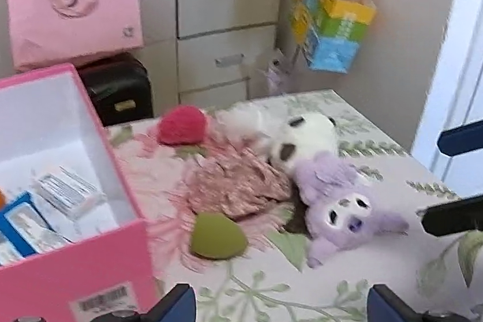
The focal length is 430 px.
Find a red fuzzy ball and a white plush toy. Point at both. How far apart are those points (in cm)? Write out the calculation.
Red fuzzy ball: pixel (183, 126), depth ~ 51.4 cm
White plush toy: pixel (308, 134), depth ~ 45.1 cm
Gap across the image ~ 14.8 cm
Depth gap = 51.4 - 45.1 = 6.3 cm
Straight-line distance = sqrt(gap across the image**2 + depth gap**2) = sqrt(14.8**2 + 6.3**2) = 16.1 cm
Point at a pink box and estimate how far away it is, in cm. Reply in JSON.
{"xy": [7, 131], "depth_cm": 44.1}
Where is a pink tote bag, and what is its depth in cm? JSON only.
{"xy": [74, 9], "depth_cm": 85.3}
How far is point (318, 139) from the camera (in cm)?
45.2
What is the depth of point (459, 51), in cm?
82.7
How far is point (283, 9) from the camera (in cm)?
130.5
